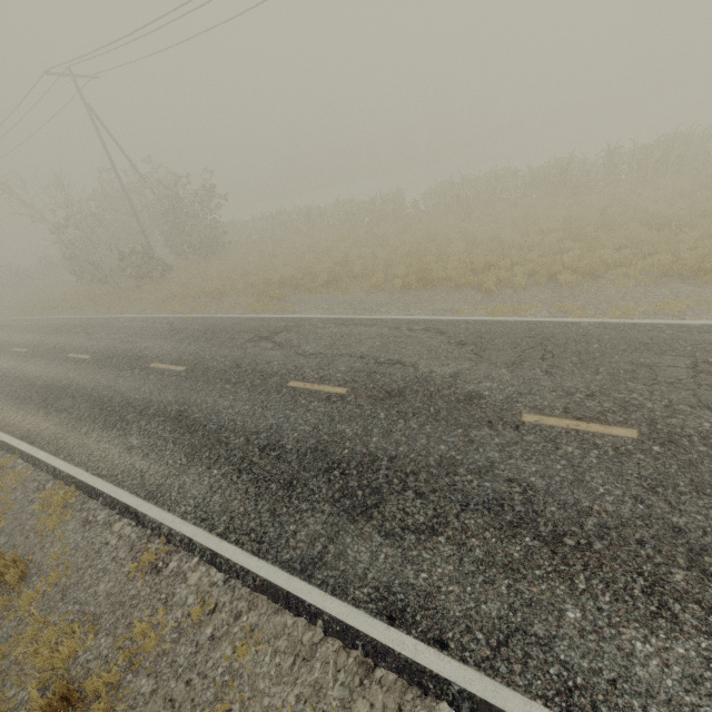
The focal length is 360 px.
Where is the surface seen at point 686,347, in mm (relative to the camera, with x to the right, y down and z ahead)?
(5970, -151, 6422)

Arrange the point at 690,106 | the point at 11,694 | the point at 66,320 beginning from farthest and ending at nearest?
1. the point at 690,106
2. the point at 66,320
3. the point at 11,694

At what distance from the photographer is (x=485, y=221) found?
1673 centimetres

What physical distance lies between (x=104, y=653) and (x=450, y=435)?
18.3 ft

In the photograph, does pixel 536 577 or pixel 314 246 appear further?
pixel 314 246

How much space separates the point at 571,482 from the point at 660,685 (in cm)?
205

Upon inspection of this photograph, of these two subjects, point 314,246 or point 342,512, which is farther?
point 314,246

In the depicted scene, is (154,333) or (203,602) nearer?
(203,602)

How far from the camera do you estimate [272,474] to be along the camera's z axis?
20.4 ft

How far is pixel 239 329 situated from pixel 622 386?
1078 centimetres

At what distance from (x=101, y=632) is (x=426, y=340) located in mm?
7700

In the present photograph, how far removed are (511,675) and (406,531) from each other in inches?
68.6

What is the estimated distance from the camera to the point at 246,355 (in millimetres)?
10422

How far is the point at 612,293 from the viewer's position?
9031 mm

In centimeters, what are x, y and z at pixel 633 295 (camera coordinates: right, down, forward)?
(679, -148, 871)

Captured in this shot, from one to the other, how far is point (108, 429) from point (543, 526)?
9.55 metres

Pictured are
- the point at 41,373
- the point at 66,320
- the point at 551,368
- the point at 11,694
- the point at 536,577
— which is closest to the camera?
the point at 536,577

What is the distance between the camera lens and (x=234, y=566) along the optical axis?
16.5 feet

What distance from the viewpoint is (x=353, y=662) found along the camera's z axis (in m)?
3.86

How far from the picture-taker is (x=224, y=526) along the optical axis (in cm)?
560

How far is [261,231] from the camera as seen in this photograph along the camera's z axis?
29047 millimetres

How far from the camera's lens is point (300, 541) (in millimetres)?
5047

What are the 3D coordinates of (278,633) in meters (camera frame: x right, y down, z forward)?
(-0.93, 3.33, 4.27)
